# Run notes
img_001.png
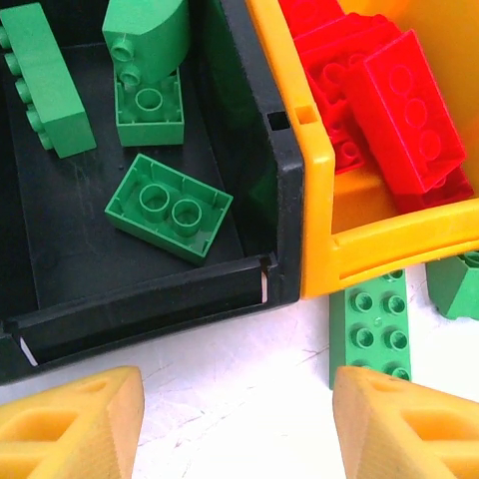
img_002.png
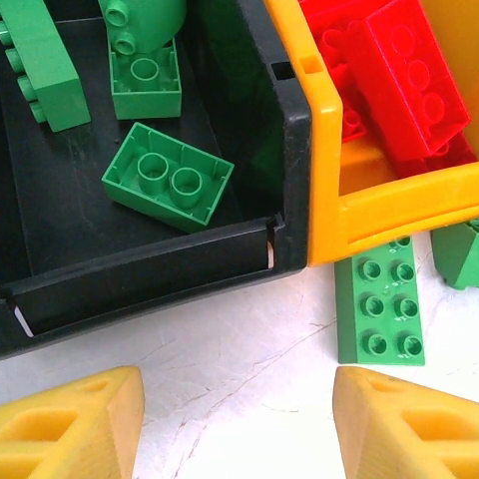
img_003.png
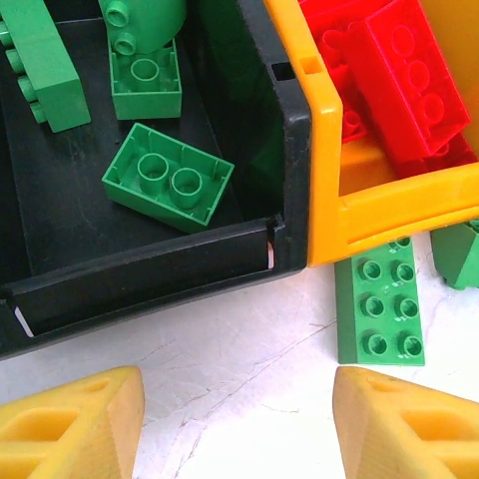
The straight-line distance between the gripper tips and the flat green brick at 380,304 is 3.9 inches.
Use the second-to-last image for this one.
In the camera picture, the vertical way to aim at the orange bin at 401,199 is up.
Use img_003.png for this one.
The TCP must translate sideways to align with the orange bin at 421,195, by 3.0 inches to the right.
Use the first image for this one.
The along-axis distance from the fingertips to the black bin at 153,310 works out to 2.1 inches.
